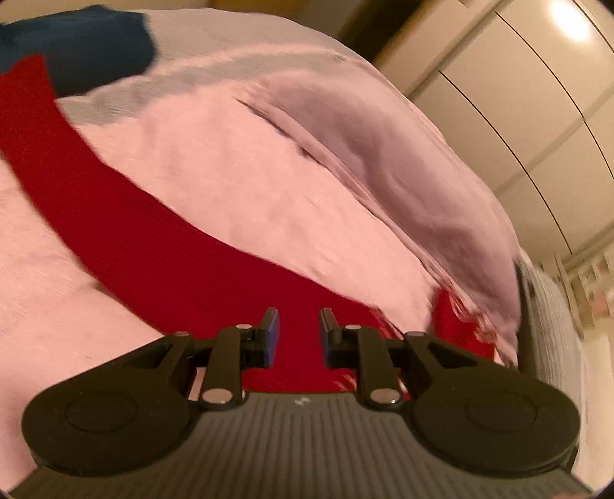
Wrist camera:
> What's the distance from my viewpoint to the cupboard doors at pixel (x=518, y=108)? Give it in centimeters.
around 120.7 centimeters
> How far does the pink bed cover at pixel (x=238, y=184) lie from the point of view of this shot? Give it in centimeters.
around 32.9 centimeters
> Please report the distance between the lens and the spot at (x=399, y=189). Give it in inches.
around 17.1 inches
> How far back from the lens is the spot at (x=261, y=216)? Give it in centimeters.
around 32.5 centimeters
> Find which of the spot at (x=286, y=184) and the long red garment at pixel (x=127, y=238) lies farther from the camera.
the spot at (x=286, y=184)
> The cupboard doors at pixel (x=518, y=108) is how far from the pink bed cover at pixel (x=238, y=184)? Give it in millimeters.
around 1795 millimeters
